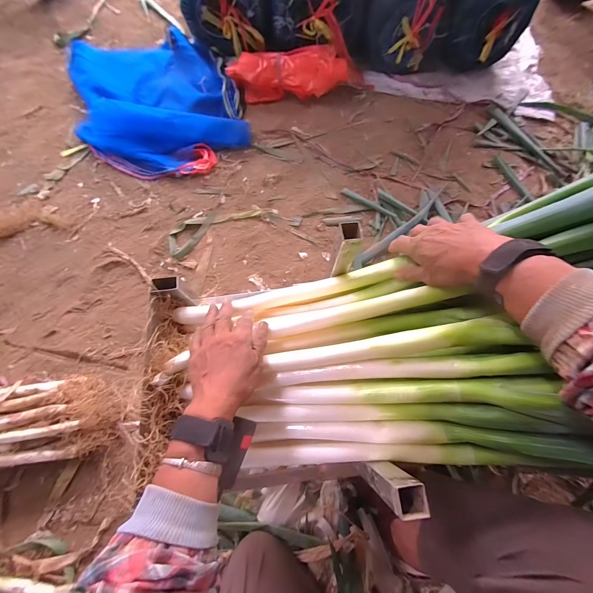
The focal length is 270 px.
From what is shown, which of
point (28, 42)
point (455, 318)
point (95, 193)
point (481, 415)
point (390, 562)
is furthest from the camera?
point (28, 42)

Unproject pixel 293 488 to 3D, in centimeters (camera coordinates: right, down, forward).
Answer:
(-0.7, 38.3, 53.7)

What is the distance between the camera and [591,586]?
0.210 metres

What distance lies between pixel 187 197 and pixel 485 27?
1100 millimetres

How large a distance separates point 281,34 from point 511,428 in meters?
1.213

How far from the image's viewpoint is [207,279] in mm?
714

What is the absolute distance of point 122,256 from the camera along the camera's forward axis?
71.1 centimetres

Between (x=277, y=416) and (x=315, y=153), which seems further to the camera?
(x=315, y=153)

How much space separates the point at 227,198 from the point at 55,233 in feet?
1.522

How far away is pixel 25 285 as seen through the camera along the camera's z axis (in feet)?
2.197

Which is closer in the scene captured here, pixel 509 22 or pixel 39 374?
pixel 39 374

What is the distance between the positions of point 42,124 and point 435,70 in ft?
4.386

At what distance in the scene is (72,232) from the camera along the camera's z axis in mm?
729

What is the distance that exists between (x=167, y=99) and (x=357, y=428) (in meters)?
1.069

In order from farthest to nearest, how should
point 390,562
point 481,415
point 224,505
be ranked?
point 224,505
point 390,562
point 481,415

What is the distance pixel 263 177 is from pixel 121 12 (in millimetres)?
975

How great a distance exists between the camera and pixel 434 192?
2.682 feet

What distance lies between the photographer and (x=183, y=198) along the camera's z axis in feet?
2.600

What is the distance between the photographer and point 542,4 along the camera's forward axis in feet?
3.636

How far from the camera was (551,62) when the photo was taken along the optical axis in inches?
39.13

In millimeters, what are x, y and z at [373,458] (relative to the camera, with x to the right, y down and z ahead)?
(89, 188, 312)

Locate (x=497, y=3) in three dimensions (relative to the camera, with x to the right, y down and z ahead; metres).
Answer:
(0.616, -0.899, 0.824)

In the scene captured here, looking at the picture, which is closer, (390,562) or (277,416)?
(277,416)
